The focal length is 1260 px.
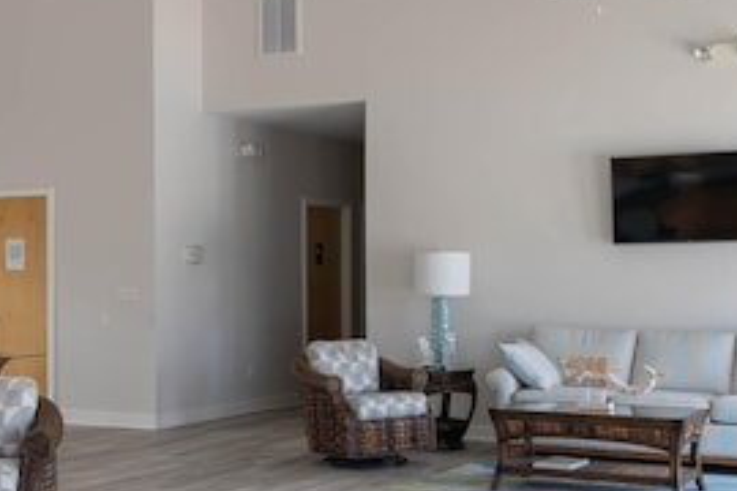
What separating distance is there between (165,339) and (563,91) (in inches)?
144

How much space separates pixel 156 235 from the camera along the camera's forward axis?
32.8 ft

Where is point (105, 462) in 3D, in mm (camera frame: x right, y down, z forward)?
(-1770, 1460, 8298)

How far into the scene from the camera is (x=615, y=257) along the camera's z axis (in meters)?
9.07

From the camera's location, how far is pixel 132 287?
10.1 metres

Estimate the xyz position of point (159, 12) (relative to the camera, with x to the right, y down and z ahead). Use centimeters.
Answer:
(-168, -187, 1006)

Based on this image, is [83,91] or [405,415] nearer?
[405,415]

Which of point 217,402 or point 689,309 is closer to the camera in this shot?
point 689,309

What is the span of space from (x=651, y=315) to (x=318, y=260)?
421 cm

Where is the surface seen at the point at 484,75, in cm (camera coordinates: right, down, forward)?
(84, -125, 947)

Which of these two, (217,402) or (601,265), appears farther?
(217,402)

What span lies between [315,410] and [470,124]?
2616mm

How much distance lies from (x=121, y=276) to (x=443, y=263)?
109 inches

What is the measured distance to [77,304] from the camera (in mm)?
10323

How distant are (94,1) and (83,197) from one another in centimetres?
162

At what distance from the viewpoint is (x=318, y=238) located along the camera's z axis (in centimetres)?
1242

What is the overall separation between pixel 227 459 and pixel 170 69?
3.40m

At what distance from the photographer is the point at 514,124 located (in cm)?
938

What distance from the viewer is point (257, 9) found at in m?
10.3

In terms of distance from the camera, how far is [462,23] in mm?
9532

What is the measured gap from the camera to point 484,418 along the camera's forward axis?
31.5ft
